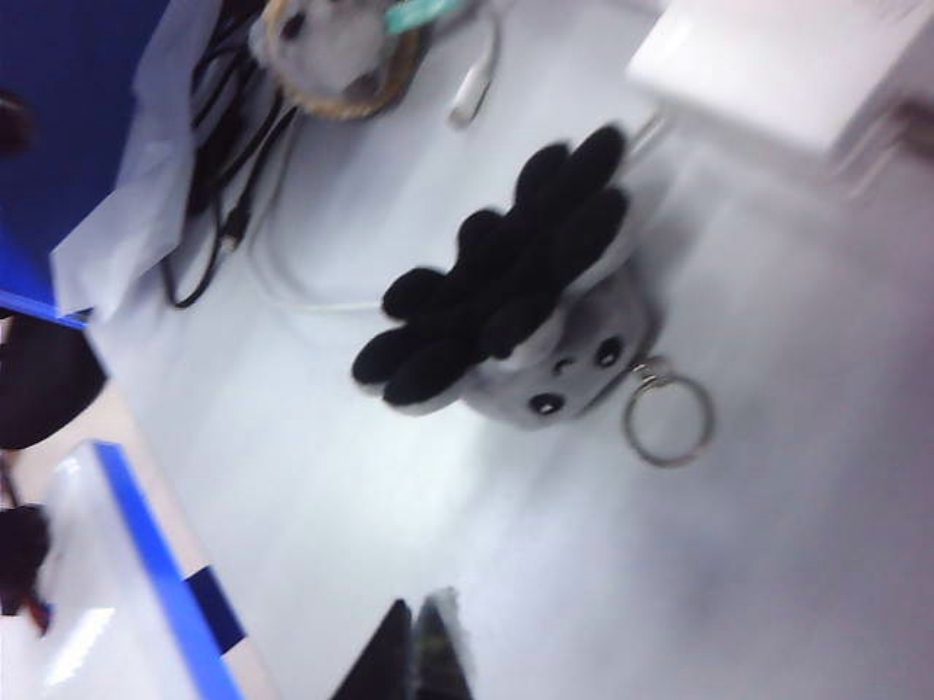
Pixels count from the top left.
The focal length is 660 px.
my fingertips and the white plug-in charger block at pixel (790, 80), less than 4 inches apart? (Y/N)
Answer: N.
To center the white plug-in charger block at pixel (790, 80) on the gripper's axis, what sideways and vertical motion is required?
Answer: 3.1 inches to the right and 2.1 inches up.
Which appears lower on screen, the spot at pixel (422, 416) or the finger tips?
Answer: The finger tips.
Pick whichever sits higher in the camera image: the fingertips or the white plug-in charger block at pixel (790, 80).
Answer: The white plug-in charger block at pixel (790, 80).
